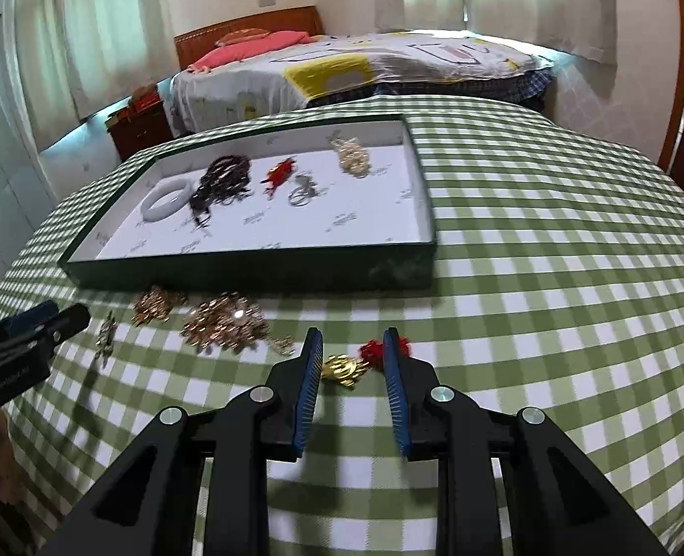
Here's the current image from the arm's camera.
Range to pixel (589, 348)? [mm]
The camera is 121 mm from pixel (589, 348).
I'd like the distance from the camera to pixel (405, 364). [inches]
About 3.5 in from the camera.
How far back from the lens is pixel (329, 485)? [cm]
10.4 cm from the camera.
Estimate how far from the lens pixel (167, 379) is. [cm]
The depth is 14.6 cm.
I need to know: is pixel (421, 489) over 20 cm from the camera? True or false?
false
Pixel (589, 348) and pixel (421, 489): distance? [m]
It's about 0.116 m.
